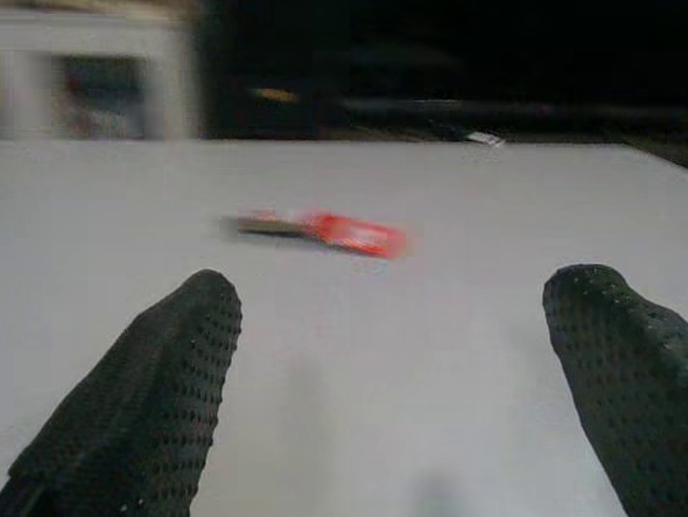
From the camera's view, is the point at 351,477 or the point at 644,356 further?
the point at 351,477

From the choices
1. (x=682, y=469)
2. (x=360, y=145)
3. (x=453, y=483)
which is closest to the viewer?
(x=682, y=469)

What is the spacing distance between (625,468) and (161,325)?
7.6 centimetres

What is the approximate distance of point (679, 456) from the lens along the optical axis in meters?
0.061

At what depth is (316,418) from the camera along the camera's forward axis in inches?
9.65

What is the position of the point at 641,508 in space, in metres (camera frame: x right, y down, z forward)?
(0.044, 0.037, 0.069)

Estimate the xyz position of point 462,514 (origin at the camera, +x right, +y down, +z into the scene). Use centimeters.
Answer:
(5.1, 10.9, 20.1)

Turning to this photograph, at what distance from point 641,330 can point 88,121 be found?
1.323m

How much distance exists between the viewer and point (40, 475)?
0.053 metres

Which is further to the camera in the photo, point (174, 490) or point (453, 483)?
point (453, 483)

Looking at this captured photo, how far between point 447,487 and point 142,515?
18.1 centimetres

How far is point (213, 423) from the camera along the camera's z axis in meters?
0.086

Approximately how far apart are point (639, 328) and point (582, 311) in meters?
0.016

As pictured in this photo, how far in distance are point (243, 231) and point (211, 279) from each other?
36.3cm

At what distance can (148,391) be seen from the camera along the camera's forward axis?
62 millimetres

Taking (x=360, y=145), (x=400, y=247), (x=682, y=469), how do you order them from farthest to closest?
(x=360, y=145) > (x=400, y=247) > (x=682, y=469)

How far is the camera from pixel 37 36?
989 millimetres

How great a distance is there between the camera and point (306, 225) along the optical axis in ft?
1.412

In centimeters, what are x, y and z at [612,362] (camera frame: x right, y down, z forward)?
(4.4, 1.7, 7.6)

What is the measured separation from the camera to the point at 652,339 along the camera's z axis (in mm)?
68

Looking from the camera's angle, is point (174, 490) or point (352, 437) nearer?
point (174, 490)

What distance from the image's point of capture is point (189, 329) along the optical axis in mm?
75

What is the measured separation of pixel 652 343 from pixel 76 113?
4.359 ft
